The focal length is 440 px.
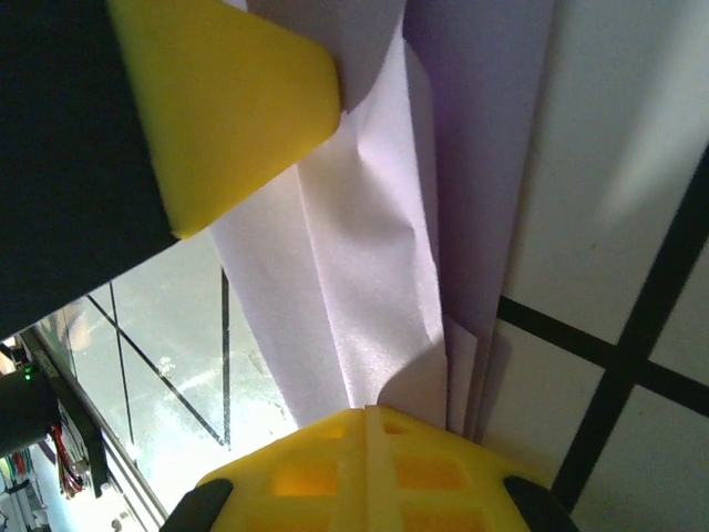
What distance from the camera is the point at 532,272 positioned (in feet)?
0.217

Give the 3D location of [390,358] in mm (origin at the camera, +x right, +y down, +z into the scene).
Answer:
(7, 17, 85)

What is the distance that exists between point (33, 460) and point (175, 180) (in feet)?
2.723

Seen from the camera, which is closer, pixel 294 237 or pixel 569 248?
pixel 569 248

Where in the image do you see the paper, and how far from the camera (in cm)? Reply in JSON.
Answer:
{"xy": [377, 255], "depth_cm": 8.1}

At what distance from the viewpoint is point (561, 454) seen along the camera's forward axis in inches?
2.75

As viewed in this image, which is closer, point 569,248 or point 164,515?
point 569,248

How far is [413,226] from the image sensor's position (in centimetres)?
7.3

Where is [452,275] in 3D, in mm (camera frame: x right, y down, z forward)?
(17, 1, 75)

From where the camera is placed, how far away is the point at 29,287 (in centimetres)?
5.4

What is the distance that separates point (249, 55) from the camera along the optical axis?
6.2 cm

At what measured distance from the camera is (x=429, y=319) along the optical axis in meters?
0.076

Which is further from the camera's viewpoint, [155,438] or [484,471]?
[155,438]

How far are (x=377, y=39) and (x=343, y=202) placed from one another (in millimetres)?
28

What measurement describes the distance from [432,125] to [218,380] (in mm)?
119

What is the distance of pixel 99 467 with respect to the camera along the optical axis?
32.0 centimetres

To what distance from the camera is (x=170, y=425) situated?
0.652ft
